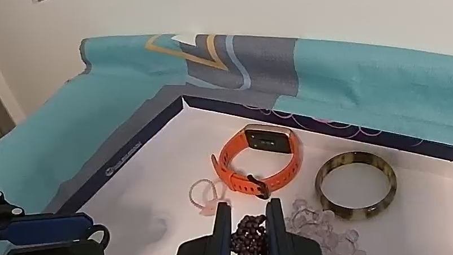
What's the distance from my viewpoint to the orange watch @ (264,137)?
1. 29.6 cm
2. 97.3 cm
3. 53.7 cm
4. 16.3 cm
1.
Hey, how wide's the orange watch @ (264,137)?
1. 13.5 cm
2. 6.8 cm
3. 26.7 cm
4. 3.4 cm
2.
